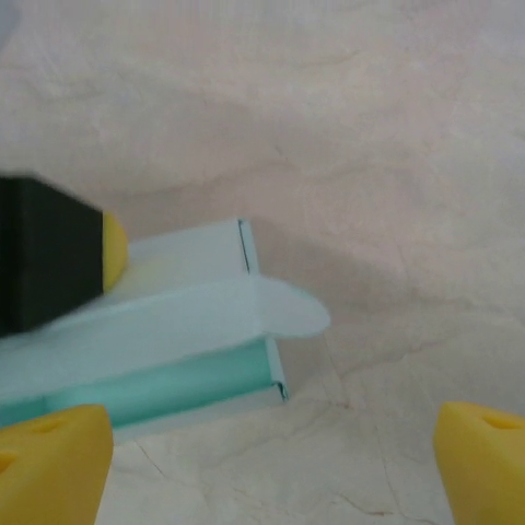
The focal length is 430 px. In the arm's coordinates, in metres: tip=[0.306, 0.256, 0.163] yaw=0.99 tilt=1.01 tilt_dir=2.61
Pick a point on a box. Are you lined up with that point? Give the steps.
Box: pixel (172, 328)
Spot straight below the gripper: (295, 484)
Error right in the image ≈ -0.037 m
Error up in the image ≈ 0.039 m
Image right, in the arm's axes = (cos(yaw), sin(yaw)) = (cos(0.99), sin(0.99)) = (0.549, 0.836)
Image up, in the arm's axes = (-sin(yaw), cos(yaw)) = (-0.836, 0.549)
Move = error right × image right + error up × image up = -0.037 × (0.549, 0.836) + 0.039 × (-0.836, 0.549) = (-0.053, -0.010) m
Goal = tip + move = (0.306, 0.256) + (-0.053, -0.010) = (0.253, 0.246) m
Length of the move = √((-0.053)² + (-0.010)²) = 0.054 m
Lined up (within 0.02 m)? 0.054 ≥ 0.02, so no
